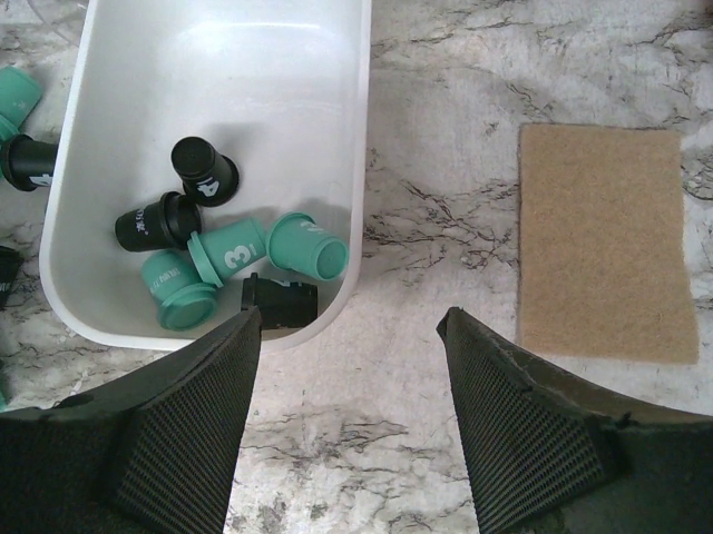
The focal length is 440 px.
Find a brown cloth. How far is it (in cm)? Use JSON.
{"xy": [605, 292], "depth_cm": 26.1}
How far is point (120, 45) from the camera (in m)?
0.269
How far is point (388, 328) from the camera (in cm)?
27.0
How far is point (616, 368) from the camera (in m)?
0.260
